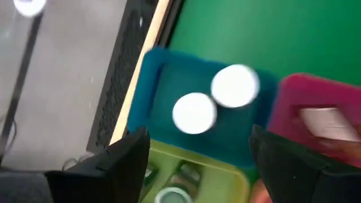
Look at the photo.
Operator: What is the current distance between the fingertips and the blue bin at (158, 79)?
1: 20.9 centimeters
2: 11.3 centimeters
3: 38.6 centimeters
4: 71.3 centimeters
Robot: 1
